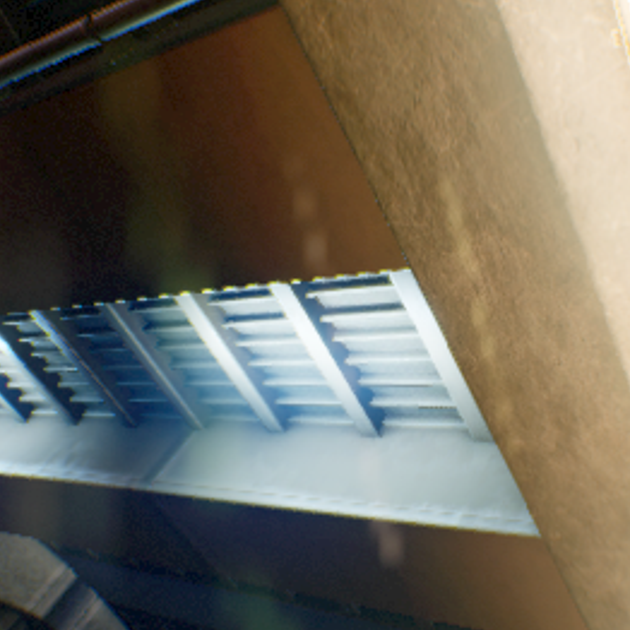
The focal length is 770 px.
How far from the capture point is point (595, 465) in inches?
200

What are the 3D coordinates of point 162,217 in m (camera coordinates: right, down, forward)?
(-1.32, -0.86, 7.27)

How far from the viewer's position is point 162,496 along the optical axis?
461 inches

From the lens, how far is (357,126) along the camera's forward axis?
4.33m

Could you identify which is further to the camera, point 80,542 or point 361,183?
point 80,542

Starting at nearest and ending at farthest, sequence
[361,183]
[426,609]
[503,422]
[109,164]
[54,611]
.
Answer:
[503,422] → [361,183] → [109,164] → [426,609] → [54,611]

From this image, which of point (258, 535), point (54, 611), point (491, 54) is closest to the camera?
point (491, 54)

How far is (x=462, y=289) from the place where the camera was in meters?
4.70

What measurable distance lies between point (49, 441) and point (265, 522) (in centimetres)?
598

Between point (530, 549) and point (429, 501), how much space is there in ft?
4.45

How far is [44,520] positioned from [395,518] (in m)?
9.14

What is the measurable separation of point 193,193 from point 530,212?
353 cm

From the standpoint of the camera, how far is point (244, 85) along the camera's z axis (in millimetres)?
5734

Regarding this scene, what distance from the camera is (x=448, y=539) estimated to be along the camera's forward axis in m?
8.40

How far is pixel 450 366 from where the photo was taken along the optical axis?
8419mm

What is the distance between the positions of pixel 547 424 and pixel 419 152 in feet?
6.92

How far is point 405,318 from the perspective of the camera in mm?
8885

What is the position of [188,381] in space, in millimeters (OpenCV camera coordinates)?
(-1863, 1051, 12285)

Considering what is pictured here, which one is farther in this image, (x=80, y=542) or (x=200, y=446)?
(x=80, y=542)

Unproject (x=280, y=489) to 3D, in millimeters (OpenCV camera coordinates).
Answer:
(-397, 2314, 10223)

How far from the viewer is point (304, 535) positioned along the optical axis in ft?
33.4

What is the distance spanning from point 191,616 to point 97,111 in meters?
17.1

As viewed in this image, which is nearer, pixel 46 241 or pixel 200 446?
pixel 46 241
